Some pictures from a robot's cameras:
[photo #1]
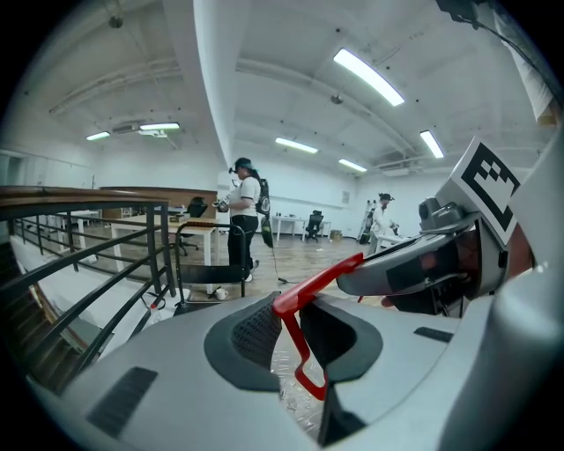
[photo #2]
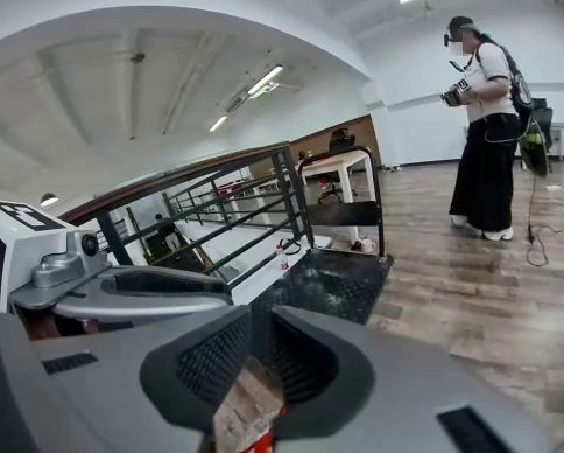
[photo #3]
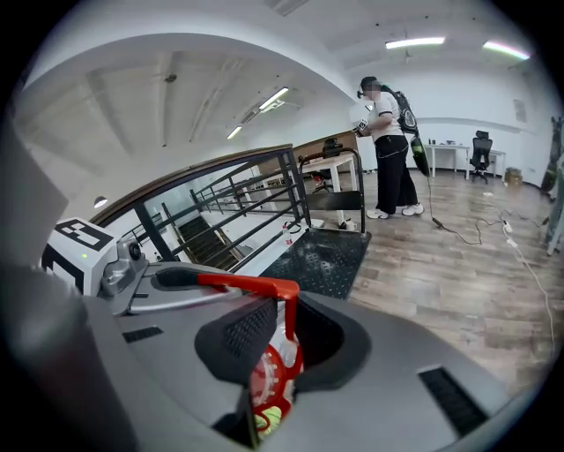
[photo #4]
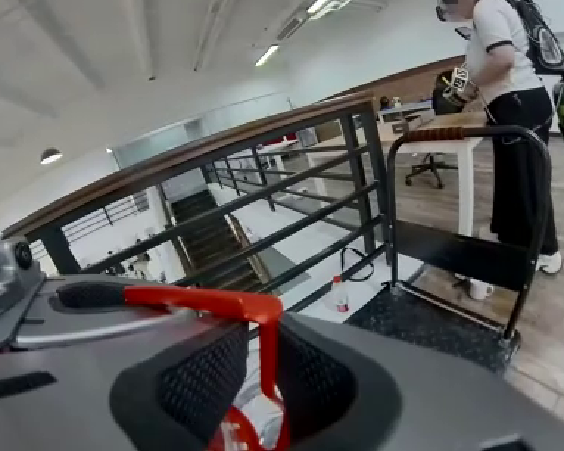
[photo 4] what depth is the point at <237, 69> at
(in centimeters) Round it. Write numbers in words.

Five hundred thirty-two centimetres

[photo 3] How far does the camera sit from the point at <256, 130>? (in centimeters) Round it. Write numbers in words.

Five hundred thirty centimetres

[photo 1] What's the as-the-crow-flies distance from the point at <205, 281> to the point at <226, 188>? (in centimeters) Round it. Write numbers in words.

Three hundred seventy-nine centimetres

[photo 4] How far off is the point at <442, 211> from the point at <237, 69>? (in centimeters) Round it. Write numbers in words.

Six hundred sixteen centimetres

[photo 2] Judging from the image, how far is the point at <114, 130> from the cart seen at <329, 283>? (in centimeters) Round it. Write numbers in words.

Six hundred fifty-six centimetres

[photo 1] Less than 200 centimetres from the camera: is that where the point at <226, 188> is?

No

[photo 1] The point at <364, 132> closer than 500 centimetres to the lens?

Yes

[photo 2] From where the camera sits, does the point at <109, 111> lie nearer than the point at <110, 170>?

Yes

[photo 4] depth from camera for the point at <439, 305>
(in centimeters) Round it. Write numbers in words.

Seventy-seven centimetres

